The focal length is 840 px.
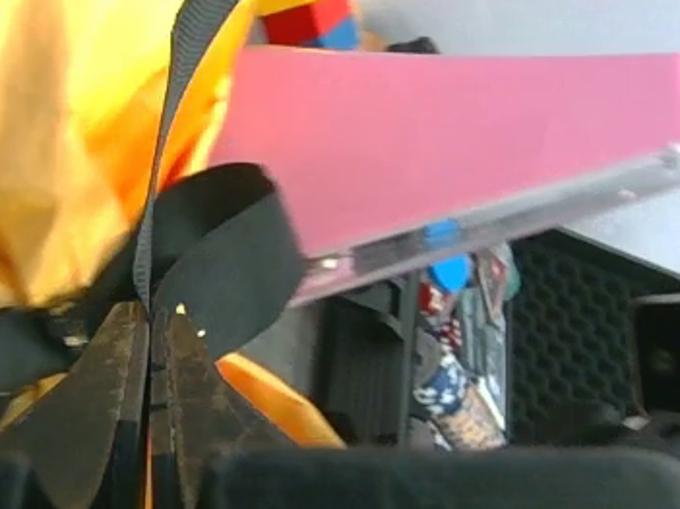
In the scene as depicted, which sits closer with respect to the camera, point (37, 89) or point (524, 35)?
point (37, 89)

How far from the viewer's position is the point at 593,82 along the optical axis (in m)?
0.266

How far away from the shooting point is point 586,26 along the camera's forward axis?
62.2 centimetres

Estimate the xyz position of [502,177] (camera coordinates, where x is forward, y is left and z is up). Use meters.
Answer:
(0.275, -0.049, 0.024)

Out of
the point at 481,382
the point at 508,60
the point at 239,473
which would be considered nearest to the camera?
the point at 239,473

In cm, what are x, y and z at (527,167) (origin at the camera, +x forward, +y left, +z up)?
(27.3, -5.6, 2.7)

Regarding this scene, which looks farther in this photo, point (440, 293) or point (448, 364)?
point (440, 293)

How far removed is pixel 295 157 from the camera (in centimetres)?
28.9

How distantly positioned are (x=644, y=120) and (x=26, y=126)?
0.583 feet

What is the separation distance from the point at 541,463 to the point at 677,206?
0.841 metres

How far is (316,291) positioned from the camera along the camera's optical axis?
0.996 feet

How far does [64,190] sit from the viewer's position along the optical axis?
197 millimetres

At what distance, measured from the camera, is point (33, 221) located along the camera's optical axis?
7.83 inches

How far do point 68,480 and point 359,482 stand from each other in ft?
0.150

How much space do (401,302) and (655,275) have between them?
402mm

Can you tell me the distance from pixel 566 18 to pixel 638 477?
61.8cm

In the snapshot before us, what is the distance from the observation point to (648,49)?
25.28 inches

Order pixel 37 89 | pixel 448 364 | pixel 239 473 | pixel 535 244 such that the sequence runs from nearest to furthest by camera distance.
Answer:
pixel 239 473
pixel 37 89
pixel 448 364
pixel 535 244

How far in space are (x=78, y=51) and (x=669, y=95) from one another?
0.557 feet

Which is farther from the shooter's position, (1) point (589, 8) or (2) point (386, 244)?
(1) point (589, 8)

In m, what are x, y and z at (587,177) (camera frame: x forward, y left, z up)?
(0.272, -0.072, 0.024)

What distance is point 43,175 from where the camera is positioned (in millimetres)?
194

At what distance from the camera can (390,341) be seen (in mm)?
466
